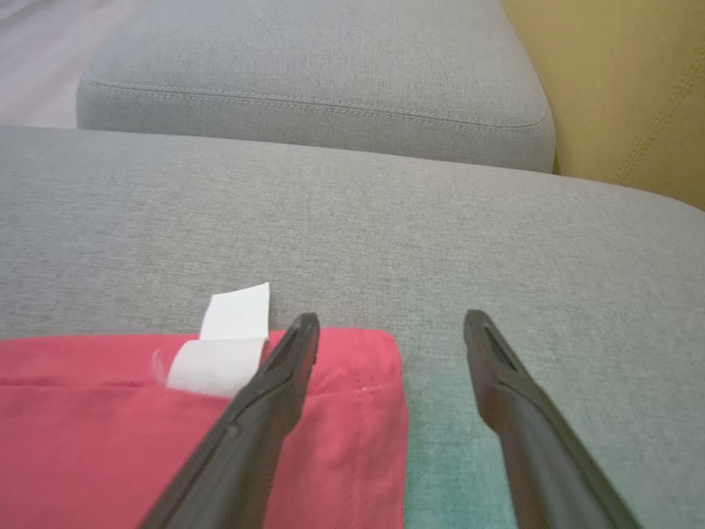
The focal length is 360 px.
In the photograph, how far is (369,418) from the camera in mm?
122

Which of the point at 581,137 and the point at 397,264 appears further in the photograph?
the point at 581,137

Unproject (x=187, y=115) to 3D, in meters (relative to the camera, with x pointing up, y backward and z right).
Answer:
(0.150, -0.392, -0.166)

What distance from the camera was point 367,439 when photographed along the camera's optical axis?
4.61 inches

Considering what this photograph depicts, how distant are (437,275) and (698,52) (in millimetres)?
335

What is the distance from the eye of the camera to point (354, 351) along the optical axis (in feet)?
0.461

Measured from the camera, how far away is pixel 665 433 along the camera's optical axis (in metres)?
0.133

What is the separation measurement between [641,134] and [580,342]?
31.5 cm

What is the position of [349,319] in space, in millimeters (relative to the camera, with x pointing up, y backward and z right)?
(-24, -160, -1)

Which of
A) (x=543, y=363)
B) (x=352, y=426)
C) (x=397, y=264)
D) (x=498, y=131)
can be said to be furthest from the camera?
(x=498, y=131)

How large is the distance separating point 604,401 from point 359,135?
329 millimetres

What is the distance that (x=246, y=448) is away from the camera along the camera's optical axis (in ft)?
0.214

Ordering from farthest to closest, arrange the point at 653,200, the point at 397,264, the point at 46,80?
the point at 46,80 → the point at 653,200 → the point at 397,264

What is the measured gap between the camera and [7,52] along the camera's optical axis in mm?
1197

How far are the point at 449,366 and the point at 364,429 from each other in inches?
1.90

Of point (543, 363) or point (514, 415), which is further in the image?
point (543, 363)

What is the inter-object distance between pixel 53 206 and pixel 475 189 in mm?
246

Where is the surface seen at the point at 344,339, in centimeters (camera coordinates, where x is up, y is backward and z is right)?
(-3.1, -14.6, -0.3)

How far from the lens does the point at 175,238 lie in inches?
7.39

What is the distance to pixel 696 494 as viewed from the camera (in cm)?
11.7

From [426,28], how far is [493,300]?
42.1cm

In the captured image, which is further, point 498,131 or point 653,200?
point 498,131

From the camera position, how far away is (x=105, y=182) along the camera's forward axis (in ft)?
0.720
